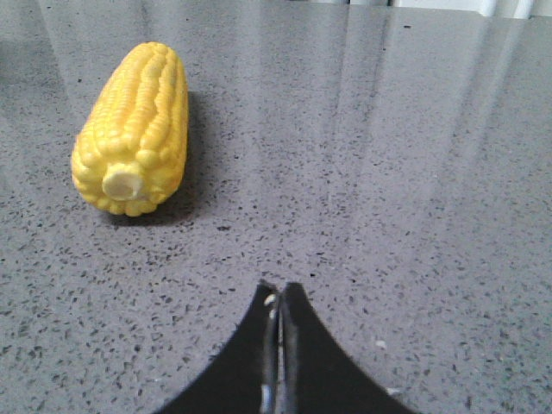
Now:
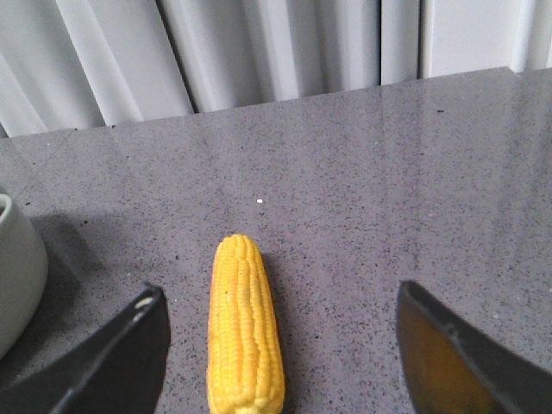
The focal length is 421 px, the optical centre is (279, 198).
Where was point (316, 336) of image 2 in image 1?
[236, 156]
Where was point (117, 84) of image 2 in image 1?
out of view
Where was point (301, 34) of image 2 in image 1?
out of view
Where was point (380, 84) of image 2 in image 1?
[349, 4]
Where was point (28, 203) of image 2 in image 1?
out of view
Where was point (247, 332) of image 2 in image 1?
[147, 93]
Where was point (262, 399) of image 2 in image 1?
[149, 151]
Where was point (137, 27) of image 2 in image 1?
out of view
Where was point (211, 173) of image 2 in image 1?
[145, 31]
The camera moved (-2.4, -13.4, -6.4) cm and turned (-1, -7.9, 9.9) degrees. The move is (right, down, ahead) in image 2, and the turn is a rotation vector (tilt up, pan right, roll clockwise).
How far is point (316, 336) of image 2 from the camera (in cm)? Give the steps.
Same point in image 1: (236, 156)
Lens distortion: small
With the camera's turn undone = (236, 156) rotated by (1, 7.9, -9.9) degrees = (287, 152)
Disparity in y = 152 - 336 = -184 px
Pixels from centre = 152 - 198 = -46 px
Depth = (focal length · move down - pixels from centre · move ahead) / disparity = (421 · (-13.4) - (-46) · (-6.4)) / (-184) = (-5641.4 - 294.4) / (-184) = -5935.8 / (-184) = 32.3 cm
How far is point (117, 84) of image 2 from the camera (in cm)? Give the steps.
Same point in image 1: out of view, so can't triangulate
Depth ≈ 65.9 cm
